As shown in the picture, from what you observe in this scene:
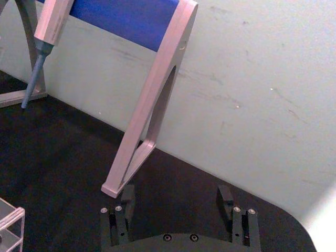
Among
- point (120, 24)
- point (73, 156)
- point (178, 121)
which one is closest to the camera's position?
point (120, 24)

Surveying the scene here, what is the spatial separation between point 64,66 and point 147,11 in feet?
0.925

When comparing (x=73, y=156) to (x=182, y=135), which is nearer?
(x=73, y=156)

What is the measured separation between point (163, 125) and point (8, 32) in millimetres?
415

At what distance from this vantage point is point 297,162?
0.385 metres

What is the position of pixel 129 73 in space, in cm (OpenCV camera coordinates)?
(-7.6, -10.6, 41.8)

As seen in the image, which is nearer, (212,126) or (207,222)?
(207,222)

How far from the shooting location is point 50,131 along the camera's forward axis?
1.222 ft

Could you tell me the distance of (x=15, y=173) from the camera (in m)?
0.276

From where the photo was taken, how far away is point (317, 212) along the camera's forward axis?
0.406 m

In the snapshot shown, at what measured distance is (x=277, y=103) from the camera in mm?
360

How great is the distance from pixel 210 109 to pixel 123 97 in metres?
0.184

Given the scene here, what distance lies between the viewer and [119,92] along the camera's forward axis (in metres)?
0.438

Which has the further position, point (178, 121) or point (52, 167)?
point (178, 121)

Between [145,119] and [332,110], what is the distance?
0.312 m

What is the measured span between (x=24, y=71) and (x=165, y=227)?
1.575 feet

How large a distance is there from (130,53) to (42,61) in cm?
16.7

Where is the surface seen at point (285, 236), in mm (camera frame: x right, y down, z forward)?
(205, 191, 353)

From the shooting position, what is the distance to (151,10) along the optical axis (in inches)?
10.05

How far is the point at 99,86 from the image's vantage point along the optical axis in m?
0.446

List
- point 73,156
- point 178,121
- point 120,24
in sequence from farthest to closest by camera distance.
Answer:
point 178,121, point 73,156, point 120,24

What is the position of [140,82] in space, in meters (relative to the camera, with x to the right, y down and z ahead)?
(-0.052, -0.089, 0.417)

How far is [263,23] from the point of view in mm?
327
